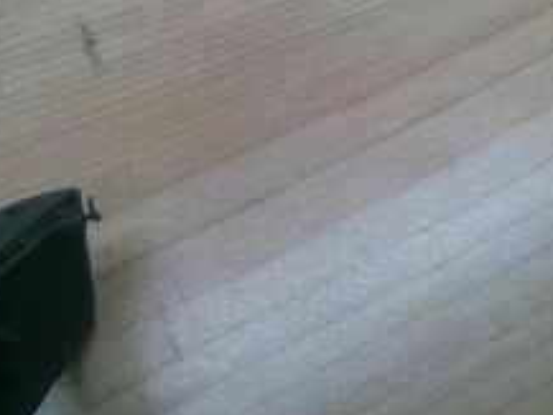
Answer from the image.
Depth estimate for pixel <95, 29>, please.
5.0 in.
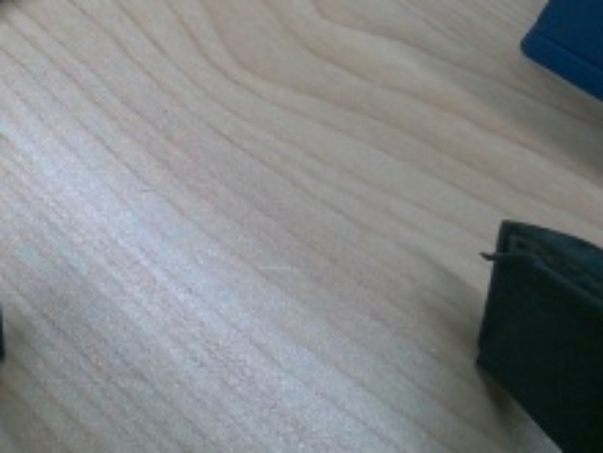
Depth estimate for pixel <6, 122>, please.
4.6 in.
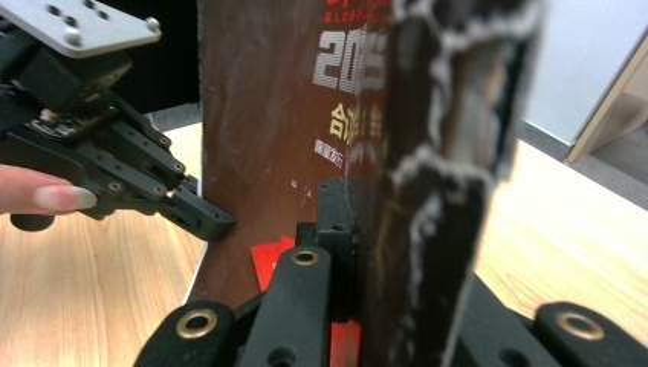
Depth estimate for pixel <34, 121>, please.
6.2 in.
